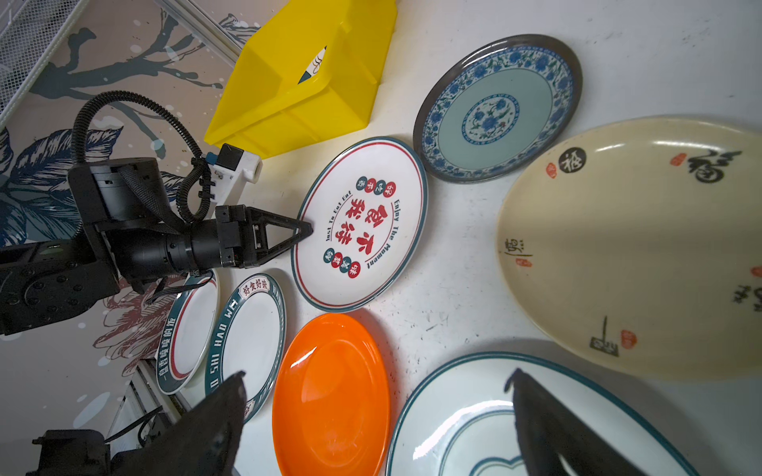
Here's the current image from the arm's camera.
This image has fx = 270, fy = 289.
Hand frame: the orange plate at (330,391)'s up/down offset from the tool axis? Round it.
down by 17 centimeters
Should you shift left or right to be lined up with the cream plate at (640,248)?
right
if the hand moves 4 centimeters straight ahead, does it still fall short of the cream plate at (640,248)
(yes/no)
yes
